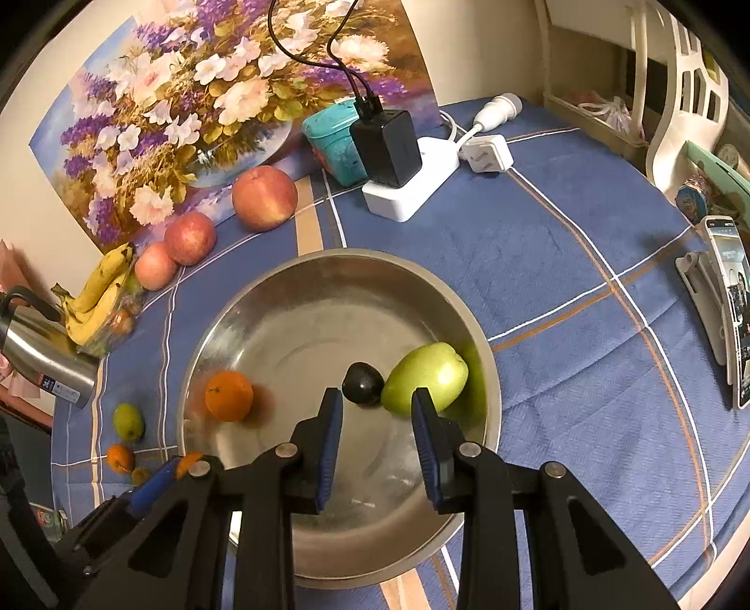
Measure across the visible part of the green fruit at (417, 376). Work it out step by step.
True size ≈ 3.7 cm
Edges: (401, 360), (447, 406)
Apparent size = √((447 − 401)² + (406 − 360)²) = 65 px
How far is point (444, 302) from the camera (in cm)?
17.3
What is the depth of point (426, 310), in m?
0.188
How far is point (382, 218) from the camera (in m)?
0.267
